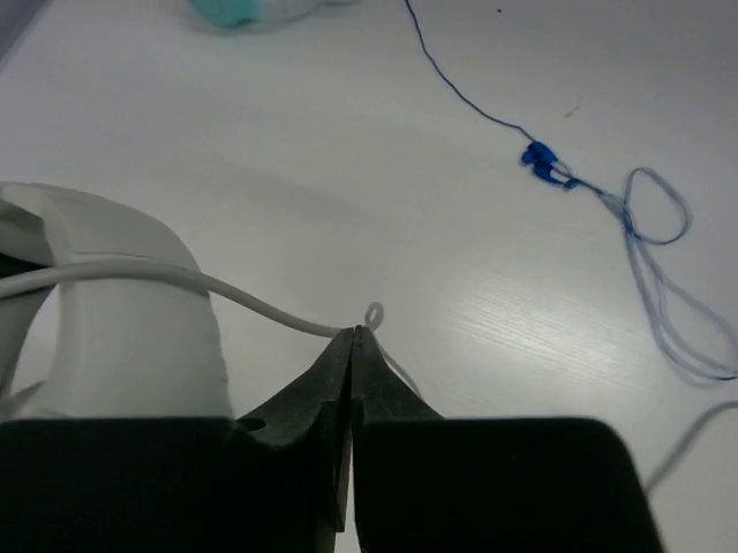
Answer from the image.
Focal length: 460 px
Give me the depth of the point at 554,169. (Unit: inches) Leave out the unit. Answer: 17
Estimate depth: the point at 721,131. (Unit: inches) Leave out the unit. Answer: 16
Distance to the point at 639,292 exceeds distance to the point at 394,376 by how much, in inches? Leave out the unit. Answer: 11
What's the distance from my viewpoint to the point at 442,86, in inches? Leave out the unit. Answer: 18
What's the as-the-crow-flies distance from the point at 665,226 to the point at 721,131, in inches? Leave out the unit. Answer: 4
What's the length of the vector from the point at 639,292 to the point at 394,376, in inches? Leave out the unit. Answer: 14
